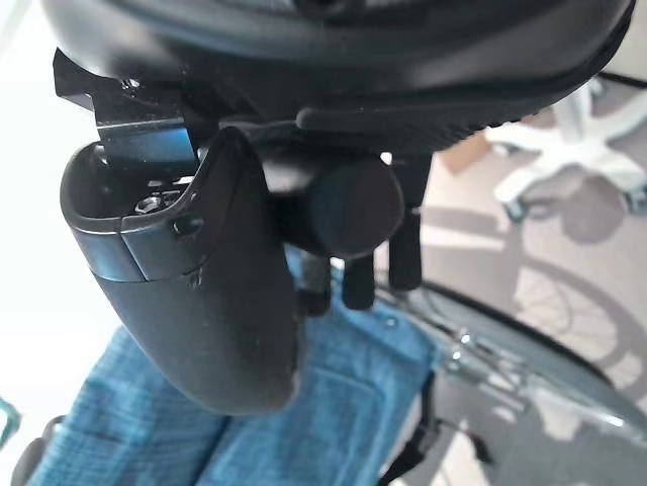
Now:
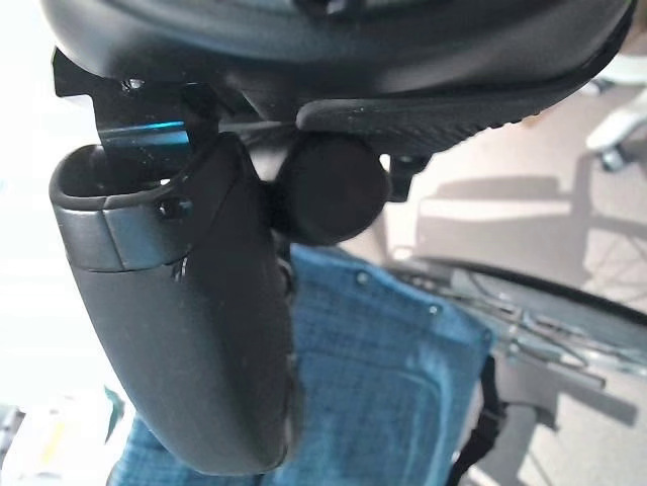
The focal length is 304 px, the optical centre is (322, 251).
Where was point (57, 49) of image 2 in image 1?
on the gripper
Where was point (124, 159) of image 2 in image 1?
on the gripper
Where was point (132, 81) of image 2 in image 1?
on the gripper
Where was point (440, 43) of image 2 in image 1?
on the gripper
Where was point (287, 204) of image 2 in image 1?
moved
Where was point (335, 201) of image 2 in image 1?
moved
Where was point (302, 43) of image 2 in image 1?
on the gripper
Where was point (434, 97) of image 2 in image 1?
on the gripper
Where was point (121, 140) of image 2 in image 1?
on the gripper
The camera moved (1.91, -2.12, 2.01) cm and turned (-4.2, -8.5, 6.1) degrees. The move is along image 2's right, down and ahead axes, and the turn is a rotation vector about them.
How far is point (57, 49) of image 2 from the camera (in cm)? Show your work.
Same point in image 1: it moves with the camera, so can't triangulate
Depth by eye ≈ 5.0 cm
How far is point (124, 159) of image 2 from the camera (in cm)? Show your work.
Same point in image 1: it moves with the camera, so can't triangulate
Depth by eye ≈ 5.5 cm
